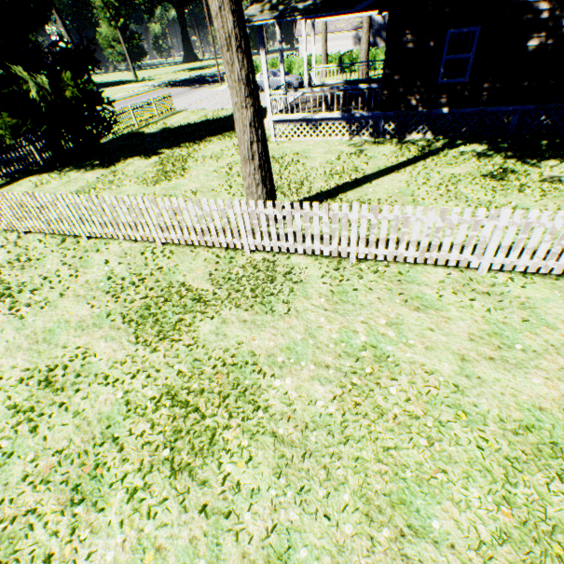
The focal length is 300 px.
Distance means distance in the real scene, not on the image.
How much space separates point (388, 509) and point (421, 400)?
142 centimetres

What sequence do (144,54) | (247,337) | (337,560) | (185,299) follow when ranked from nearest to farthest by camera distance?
(337,560) < (247,337) < (185,299) < (144,54)

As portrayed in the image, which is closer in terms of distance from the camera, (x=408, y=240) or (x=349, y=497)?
(x=349, y=497)

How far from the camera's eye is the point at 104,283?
694 centimetres

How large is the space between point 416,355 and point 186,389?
11.7ft

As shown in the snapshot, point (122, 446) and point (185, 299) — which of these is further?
point (185, 299)

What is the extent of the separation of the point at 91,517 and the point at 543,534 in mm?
4726

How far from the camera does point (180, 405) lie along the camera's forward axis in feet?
14.2

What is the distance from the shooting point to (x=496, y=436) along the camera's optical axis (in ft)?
11.8

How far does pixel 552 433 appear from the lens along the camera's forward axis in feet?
11.6

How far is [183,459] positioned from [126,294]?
4013mm

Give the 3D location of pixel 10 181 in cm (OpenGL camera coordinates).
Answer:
(-1250, 464, -1399)

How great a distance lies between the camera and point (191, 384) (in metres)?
4.64

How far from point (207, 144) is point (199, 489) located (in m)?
15.5

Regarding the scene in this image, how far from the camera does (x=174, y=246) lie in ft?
25.9

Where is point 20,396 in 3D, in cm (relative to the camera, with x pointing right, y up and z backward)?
(-414, -182, -481)

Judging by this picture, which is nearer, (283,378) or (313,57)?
(283,378)

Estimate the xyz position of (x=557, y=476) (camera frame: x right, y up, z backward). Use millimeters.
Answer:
(3019, -2131, -3204)

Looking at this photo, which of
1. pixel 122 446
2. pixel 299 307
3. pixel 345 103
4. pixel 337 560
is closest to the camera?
pixel 337 560

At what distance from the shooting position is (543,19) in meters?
9.61

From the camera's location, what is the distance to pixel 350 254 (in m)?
6.38

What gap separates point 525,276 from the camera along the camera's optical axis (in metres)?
5.58

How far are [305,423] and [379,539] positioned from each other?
4.55 ft
